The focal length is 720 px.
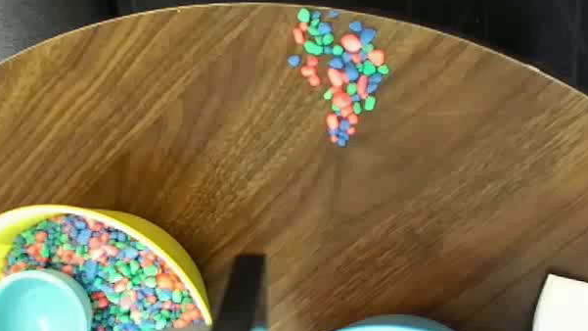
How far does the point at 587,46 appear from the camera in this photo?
131.8cm

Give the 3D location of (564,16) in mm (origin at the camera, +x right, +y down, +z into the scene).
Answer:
(495, -273, 1312)

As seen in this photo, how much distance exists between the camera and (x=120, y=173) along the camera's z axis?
470 mm

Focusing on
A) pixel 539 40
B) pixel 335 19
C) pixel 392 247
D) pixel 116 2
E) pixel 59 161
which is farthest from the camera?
pixel 116 2

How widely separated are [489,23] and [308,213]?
3.329 feet

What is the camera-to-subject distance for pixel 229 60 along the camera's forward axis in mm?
429

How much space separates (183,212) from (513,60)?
0.22m

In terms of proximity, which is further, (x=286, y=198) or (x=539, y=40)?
(x=539, y=40)

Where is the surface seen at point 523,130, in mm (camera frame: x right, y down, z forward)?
(130, -20, 403)

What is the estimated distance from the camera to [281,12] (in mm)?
412

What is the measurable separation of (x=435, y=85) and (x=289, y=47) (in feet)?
0.28

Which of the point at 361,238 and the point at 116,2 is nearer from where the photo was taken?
the point at 361,238

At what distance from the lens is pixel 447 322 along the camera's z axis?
0.45 meters

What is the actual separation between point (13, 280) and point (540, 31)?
1140 millimetres

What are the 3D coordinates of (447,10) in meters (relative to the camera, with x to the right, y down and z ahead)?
(0.291, -0.292, 1.364)

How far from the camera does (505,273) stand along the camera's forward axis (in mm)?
433

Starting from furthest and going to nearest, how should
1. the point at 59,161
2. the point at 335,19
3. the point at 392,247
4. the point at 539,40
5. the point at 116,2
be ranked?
the point at 116,2, the point at 539,40, the point at 59,161, the point at 392,247, the point at 335,19

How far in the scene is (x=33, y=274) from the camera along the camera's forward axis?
0.43 meters

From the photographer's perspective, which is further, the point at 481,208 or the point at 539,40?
the point at 539,40

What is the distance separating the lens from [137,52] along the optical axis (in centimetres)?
44.0

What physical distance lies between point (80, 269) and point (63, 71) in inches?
4.86

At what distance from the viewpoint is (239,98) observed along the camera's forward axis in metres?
0.43

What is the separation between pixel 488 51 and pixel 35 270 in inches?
11.45
